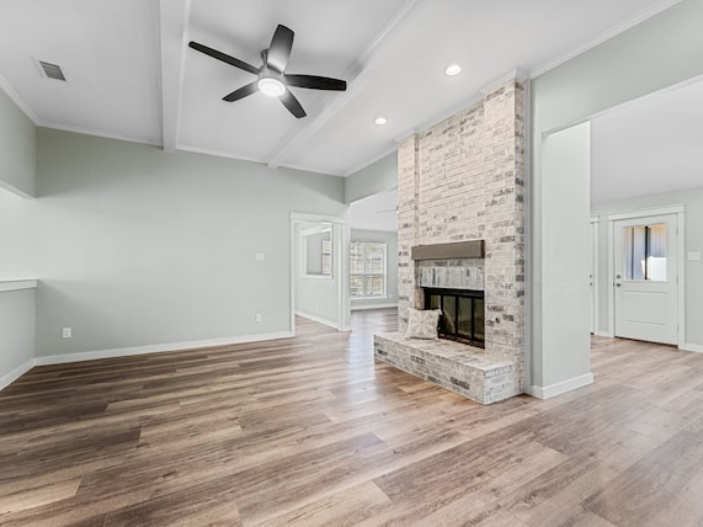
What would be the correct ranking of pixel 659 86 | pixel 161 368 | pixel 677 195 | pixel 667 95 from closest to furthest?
1. pixel 659 86
2. pixel 667 95
3. pixel 161 368
4. pixel 677 195

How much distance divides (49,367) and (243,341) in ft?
7.30

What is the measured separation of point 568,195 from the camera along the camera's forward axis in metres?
3.17

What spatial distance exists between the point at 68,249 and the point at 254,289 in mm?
2347

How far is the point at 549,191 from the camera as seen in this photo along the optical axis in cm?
303

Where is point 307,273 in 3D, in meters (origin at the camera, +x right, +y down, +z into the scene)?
(-1.11, 0.26, 8.54)

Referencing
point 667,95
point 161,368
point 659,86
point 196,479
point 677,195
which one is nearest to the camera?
point 196,479

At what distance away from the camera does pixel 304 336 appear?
5657 mm

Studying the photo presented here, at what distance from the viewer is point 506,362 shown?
298cm

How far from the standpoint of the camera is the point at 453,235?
3.67 m

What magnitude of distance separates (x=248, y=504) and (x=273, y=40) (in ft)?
9.33

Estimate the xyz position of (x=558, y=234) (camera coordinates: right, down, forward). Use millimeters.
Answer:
(1903, -267, 3085)

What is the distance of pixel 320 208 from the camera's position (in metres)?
5.97

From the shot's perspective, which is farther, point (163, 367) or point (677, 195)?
point (677, 195)

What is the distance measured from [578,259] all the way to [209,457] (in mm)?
3482

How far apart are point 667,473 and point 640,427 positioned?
0.62 m

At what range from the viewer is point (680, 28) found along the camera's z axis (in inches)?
83.1

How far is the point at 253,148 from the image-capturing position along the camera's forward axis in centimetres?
491

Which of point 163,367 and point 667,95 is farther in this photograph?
point 163,367

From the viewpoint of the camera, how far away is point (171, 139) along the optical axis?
4287mm

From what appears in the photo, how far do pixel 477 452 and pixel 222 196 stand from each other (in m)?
4.65

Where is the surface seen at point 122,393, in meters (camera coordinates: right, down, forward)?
(-2.12, 1.20, 3.15)
